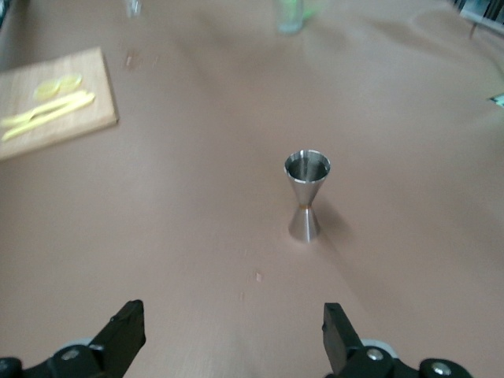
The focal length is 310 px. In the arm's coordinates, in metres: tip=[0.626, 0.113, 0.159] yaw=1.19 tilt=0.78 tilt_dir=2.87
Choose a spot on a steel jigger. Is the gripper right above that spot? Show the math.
Steel jigger: pixel (306, 198)
Where the gripper would land: (265, 366)
Error right in the picture ≈ 0.057 m
Error up in the picture ≈ 0.154 m
Picture right, in the arm's axes = (cos(yaw), sin(yaw)) = (cos(1.19), sin(1.19)) = (0.372, 0.928)
Picture up, in the arm's axes = (-sin(yaw), cos(yaw)) = (-0.928, 0.372)
Move = error right · picture right + error up · picture up = 0.057 · (0.372, 0.928) + 0.154 · (-0.928, 0.372) = (-0.122, 0.110) m
Goal = tip + move = (0.626, 0.113) + (-0.122, 0.110) = (0.504, 0.223) m
Distance to move = √((-0.122)² + 0.110²) = 0.164 m
Lined up (within 0.02 m)? 0.164 ≥ 0.02, so no
